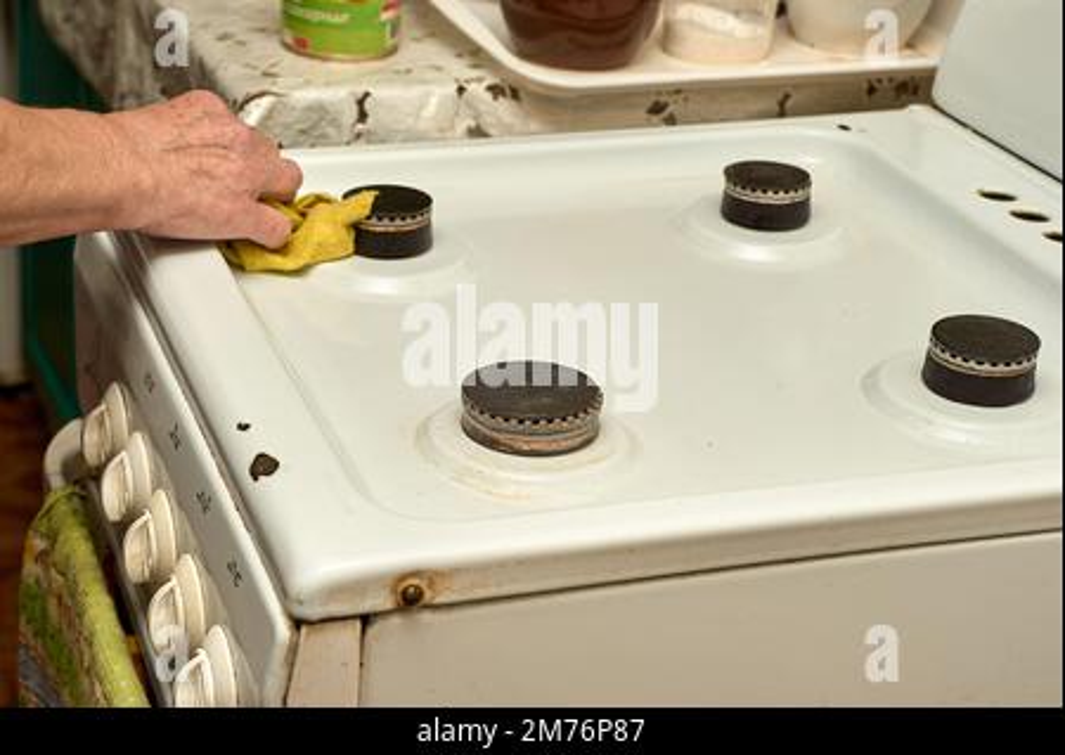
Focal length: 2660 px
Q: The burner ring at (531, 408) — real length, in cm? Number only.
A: 9
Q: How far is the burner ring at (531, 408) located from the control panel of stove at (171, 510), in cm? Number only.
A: 26
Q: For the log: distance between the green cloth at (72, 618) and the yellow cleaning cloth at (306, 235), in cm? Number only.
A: 32
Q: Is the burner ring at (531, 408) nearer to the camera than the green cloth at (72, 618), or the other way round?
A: burner ring
